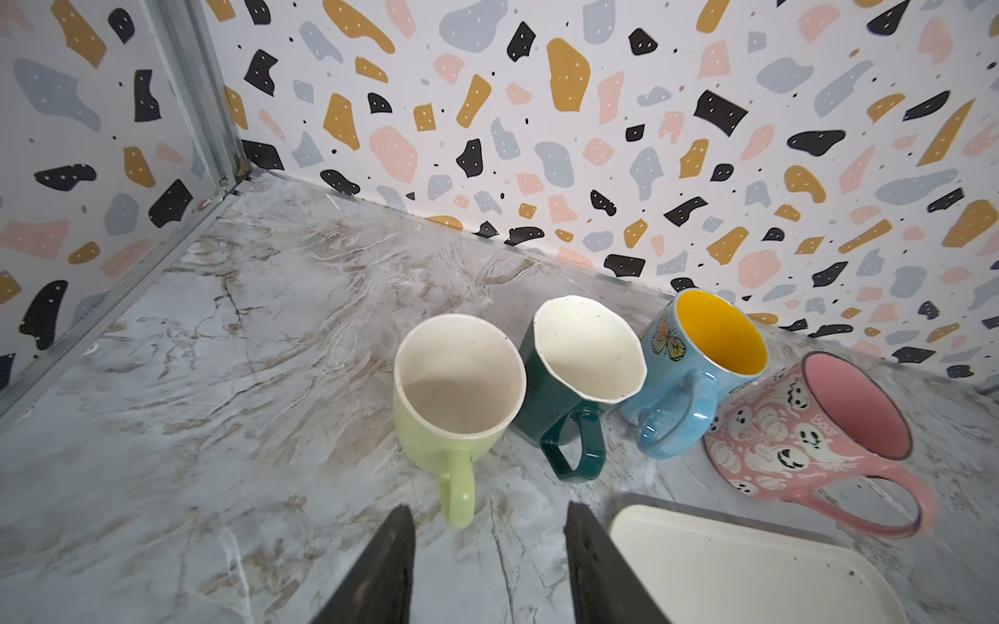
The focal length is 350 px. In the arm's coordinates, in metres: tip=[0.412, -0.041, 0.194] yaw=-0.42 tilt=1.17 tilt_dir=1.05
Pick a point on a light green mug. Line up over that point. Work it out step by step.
Light green mug: pixel (459, 365)
Going straight down, the gripper lands at: (421, 597)
Error right in the image ≈ 0.005 m
Error up in the image ≈ 0.125 m
Image right, in the arm's axes = (cos(yaw), sin(yaw)) = (cos(-0.42), sin(-0.42)) = (0.913, -0.408)
Image up, in the arm's axes = (-sin(yaw), cos(yaw)) = (0.408, 0.913)
Move = error right × image right + error up × image up = 0.005 × (0.913, -0.408) + 0.125 × (0.408, 0.913) = (0.056, 0.112) m
Target = tip + move = (0.412, -0.041) + (0.056, 0.112) = (0.468, 0.071) m
Length of the move = √(0.056² + 0.112²) = 0.125 m
Already lined up (within 0.02 m)? 0.125 ≥ 0.02, so no
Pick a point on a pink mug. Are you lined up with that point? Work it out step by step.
Pink mug: pixel (817, 430)
Going straight down, the gripper lands at: (421, 597)
Error right in the image ≈ 0.271 m
Error up in the image ≈ 0.089 m
Image right, in the arm's axes = (cos(yaw), sin(yaw)) = (cos(-0.42), sin(-0.42)) = (0.913, -0.408)
Image up, in the arm's axes = (-sin(yaw), cos(yaw)) = (0.408, 0.913)
Move = error right × image right + error up × image up = 0.271 × (0.913, -0.408) + 0.089 × (0.408, 0.913) = (0.284, -0.029) m
Target = tip + move = (0.412, -0.041) + (0.284, -0.029) = (0.696, -0.070) m
Length of the move = √(0.284² + (-0.029)²) = 0.285 m
Lined up (within 0.02 m)? 0.285 ≥ 0.02, so no
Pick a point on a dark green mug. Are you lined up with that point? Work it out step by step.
Dark green mug: pixel (580, 347)
Going straight down, the gripper lands at: (421, 597)
Error right in the image ≈ 0.104 m
Error up in the image ≈ 0.152 m
Image right, in the arm's axes = (cos(yaw), sin(yaw)) = (cos(-0.42), sin(-0.42)) = (0.913, -0.408)
Image up, in the arm's axes = (-sin(yaw), cos(yaw)) = (0.408, 0.913)
Move = error right × image right + error up × image up = 0.104 × (0.913, -0.408) + 0.152 × (0.408, 0.913) = (0.157, 0.096) m
Target = tip + move = (0.412, -0.041) + (0.157, 0.096) = (0.569, 0.055) m
Length of the move = √(0.157² + 0.096²) = 0.184 m
Lined up (within 0.02 m)? 0.184 ≥ 0.02, so no
